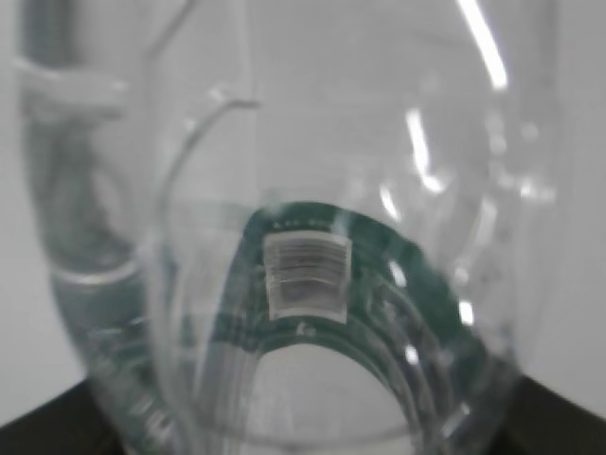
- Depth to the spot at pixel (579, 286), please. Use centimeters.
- Around 25.0 cm.
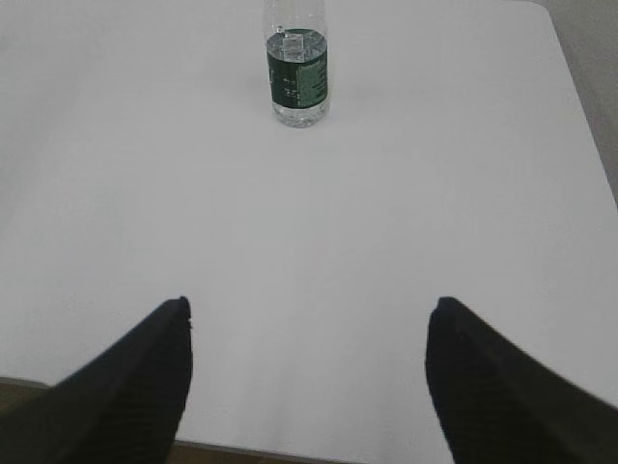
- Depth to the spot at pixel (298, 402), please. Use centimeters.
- Around 32.6 cm.
